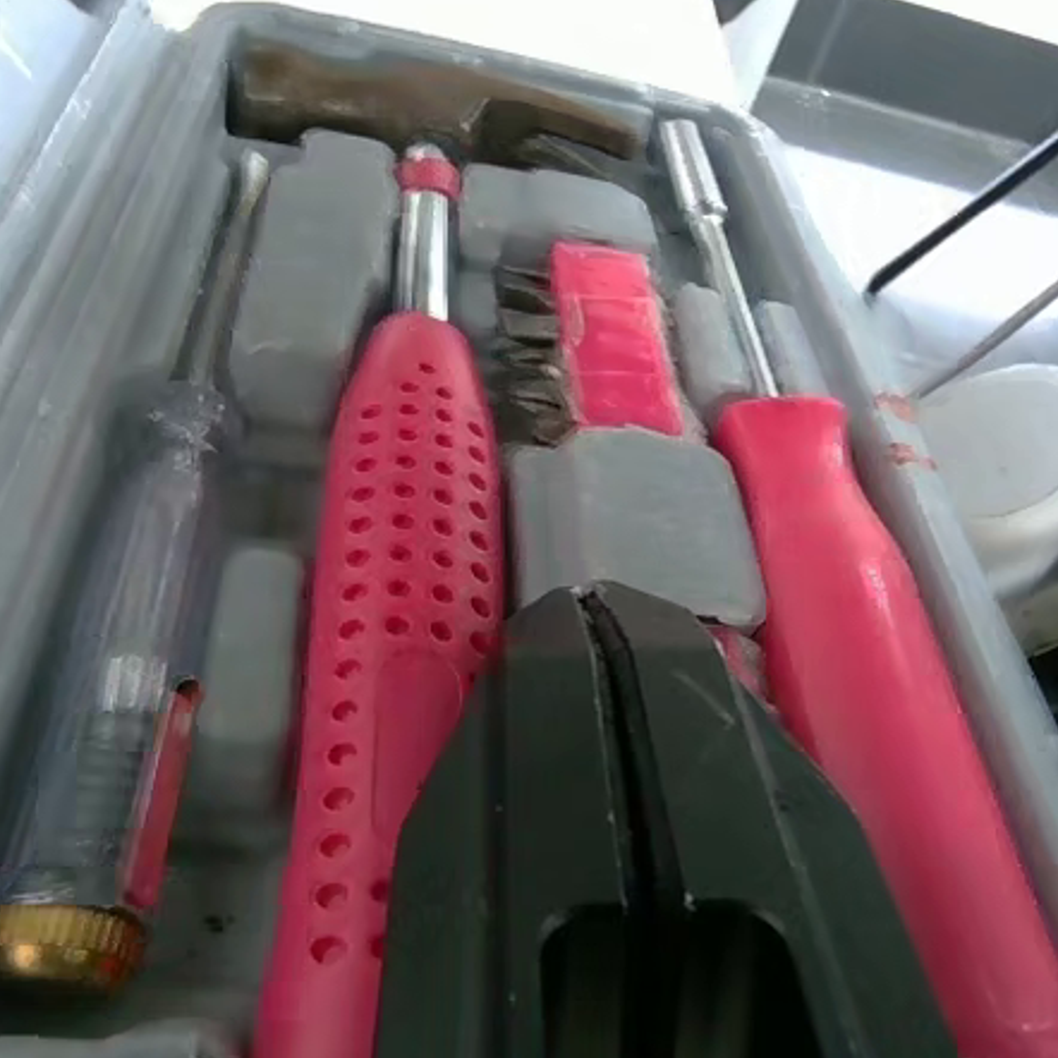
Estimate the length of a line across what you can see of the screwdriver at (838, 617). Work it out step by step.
Real size ≈ 1.9 cm
Edge pixels: (765, 646), (915, 588)
Apparent size = √((915 − 765)² + (646 − 588)²) = 161 px
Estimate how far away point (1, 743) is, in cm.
8.3
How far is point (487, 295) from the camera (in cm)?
14.1
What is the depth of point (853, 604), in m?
0.107
